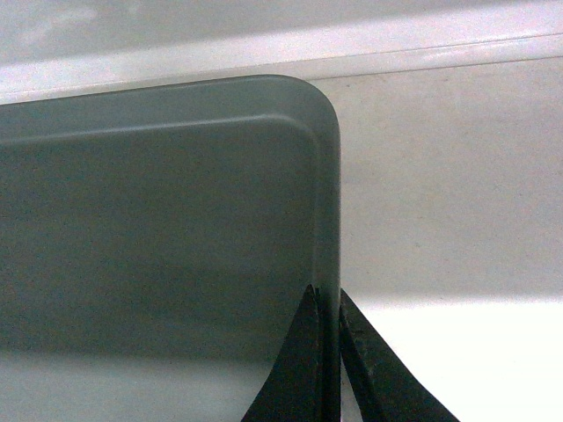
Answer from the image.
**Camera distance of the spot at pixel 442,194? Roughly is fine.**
23cm

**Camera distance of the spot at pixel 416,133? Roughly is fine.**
27cm

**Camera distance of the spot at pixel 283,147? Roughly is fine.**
14cm

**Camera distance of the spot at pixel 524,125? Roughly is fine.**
25cm

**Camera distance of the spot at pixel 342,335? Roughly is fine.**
8cm

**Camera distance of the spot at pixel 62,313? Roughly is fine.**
12cm

